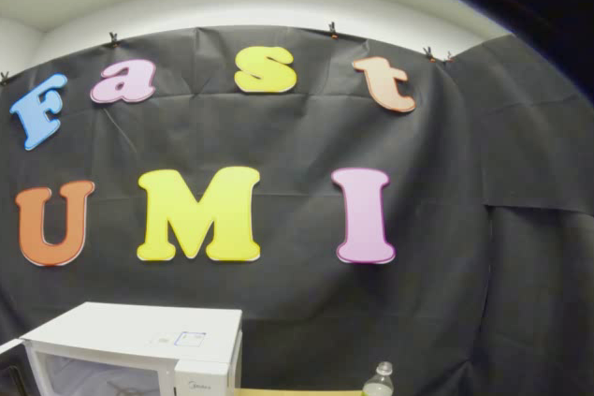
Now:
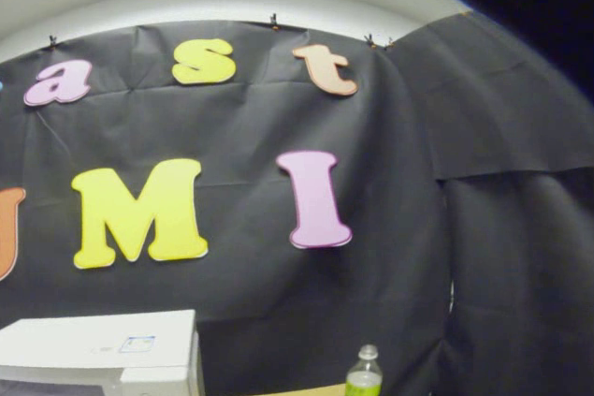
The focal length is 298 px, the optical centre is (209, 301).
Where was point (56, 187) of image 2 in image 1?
[123, 183]
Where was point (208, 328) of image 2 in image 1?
[252, 326]
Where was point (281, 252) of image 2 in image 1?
[327, 263]
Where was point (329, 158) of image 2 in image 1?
[382, 177]
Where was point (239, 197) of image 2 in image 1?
[293, 207]
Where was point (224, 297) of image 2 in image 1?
[271, 299]
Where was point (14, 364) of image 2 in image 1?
[81, 346]
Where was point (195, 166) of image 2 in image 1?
[254, 174]
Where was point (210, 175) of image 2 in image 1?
[268, 184]
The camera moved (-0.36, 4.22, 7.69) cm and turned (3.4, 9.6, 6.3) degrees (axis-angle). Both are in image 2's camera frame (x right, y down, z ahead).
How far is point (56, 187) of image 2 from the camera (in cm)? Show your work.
In image 1: (123, 183)
Lens distortion: too large to triangulate
Depth: about 63.7 cm
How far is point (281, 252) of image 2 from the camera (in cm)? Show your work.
In image 1: (327, 263)
Lens distortion: too large to triangulate
Depth: about 74.8 cm
